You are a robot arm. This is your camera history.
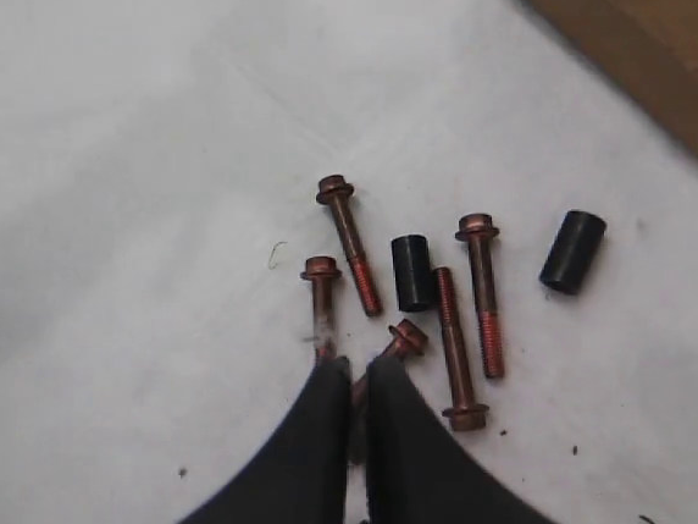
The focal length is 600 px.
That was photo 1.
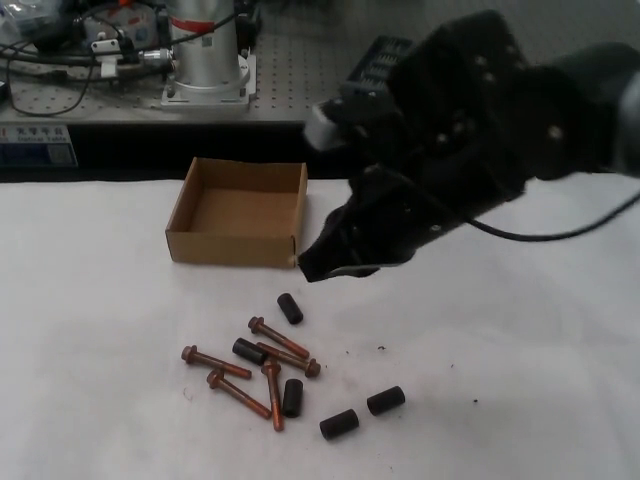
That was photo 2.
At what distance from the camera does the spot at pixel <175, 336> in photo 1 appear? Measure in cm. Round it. 32 cm
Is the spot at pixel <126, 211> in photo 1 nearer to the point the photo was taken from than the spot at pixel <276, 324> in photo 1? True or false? false
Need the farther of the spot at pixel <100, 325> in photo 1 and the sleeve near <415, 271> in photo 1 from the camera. the spot at pixel <100, 325> in photo 1
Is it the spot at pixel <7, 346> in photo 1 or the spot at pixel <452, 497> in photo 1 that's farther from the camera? the spot at pixel <7, 346> in photo 1
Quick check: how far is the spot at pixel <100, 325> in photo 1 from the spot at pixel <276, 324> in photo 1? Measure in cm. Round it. 10 cm
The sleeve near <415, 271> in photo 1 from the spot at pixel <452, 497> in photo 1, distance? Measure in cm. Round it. 20 cm
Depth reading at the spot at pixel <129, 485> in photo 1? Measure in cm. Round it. 30 cm
